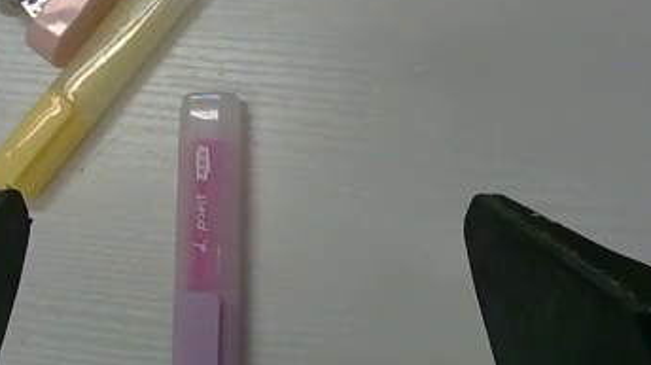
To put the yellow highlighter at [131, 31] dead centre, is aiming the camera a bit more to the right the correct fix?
No

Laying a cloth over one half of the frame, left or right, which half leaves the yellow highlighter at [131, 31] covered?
Left

